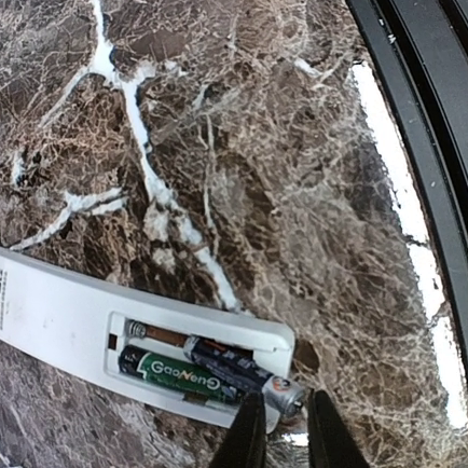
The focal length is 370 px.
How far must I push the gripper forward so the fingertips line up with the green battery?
Approximately 1.5cm
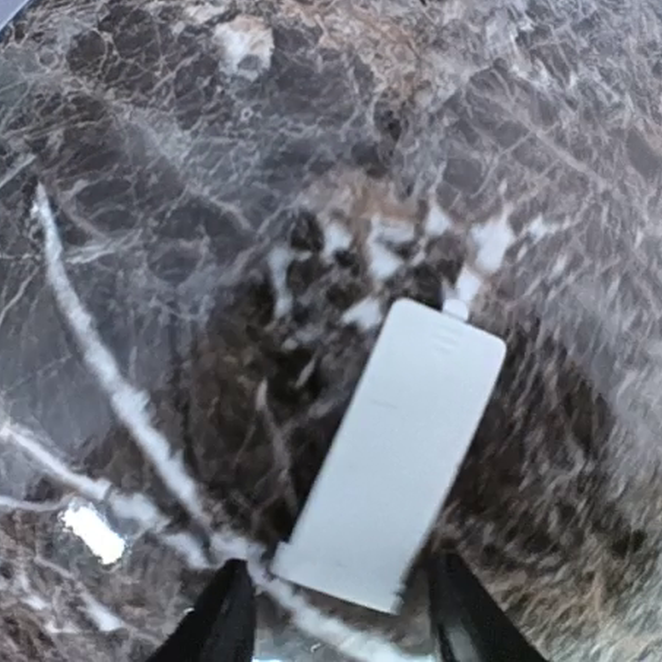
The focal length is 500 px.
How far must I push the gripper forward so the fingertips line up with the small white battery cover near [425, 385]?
Approximately 1.5cm
